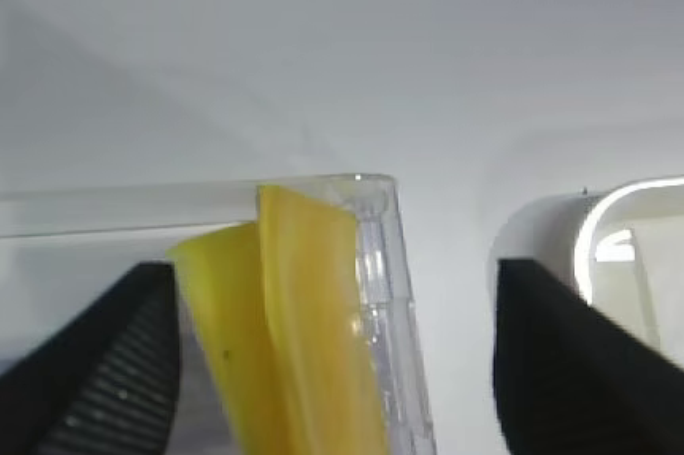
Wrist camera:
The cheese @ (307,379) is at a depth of 0.185 m.
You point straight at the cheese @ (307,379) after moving 0.007 m to the left and 0.051 m down.
